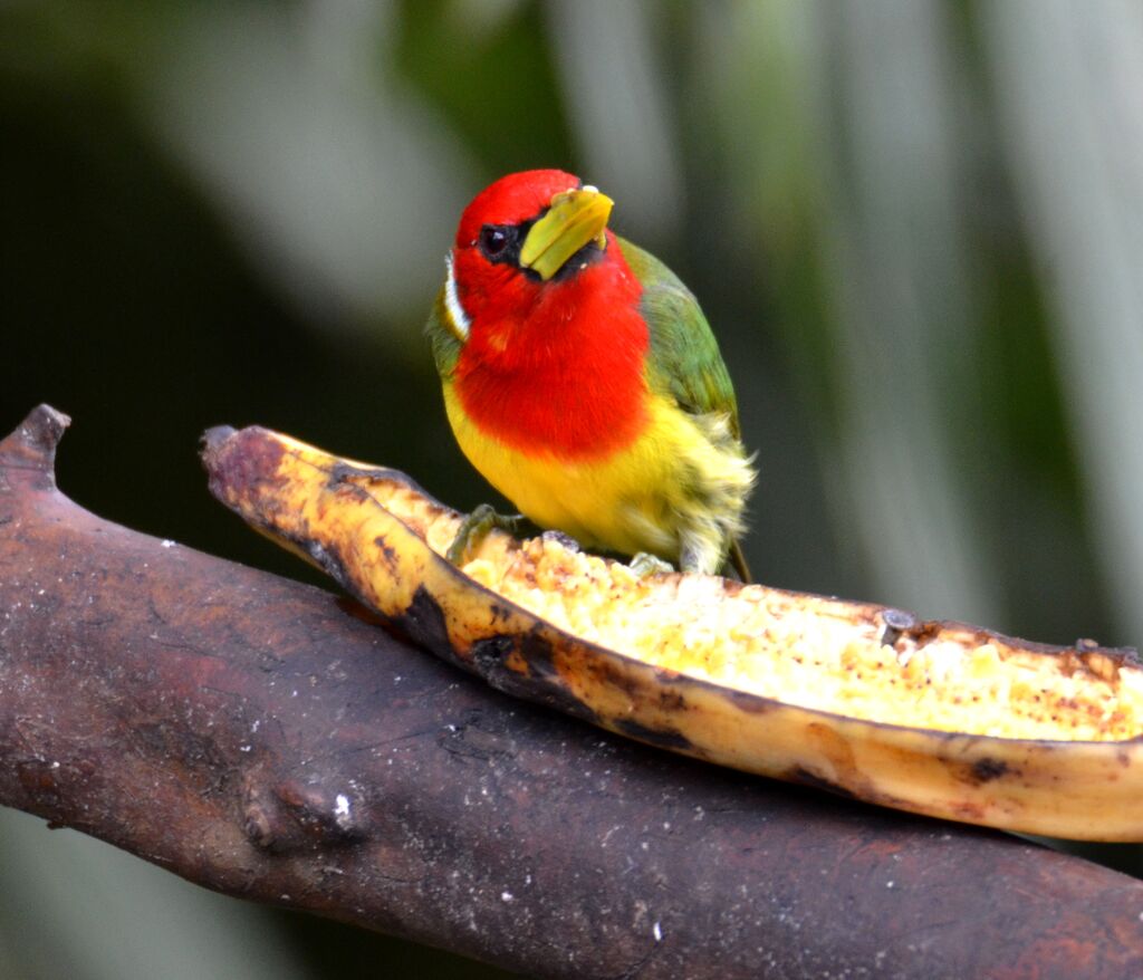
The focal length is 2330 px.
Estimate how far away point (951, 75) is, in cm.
52.4
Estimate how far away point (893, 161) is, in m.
0.521
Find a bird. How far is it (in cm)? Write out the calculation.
Position in the image: (587, 378)
Opposite edges: (478, 193), (701, 570)
Apparent span = sqrt((701 - 478)^2 + (570 - 193)^2) = 438 px
True span ≈ 10.3 cm
Depth = focal length * true span / apparent span = 2330 * 10.3 / 438 = 54.8 cm
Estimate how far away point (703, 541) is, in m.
0.563
